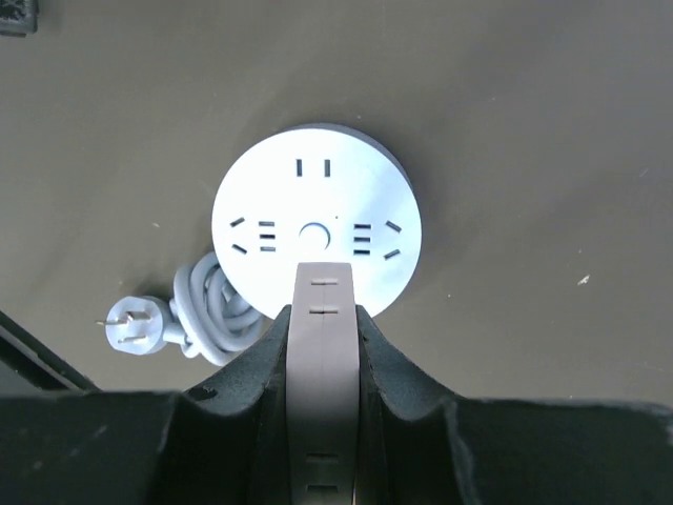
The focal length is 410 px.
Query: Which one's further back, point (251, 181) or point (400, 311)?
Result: Point (400, 311).
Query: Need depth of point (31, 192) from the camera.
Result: Roughly 24.4 centimeters.
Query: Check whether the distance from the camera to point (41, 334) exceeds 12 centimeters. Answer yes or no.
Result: Yes.
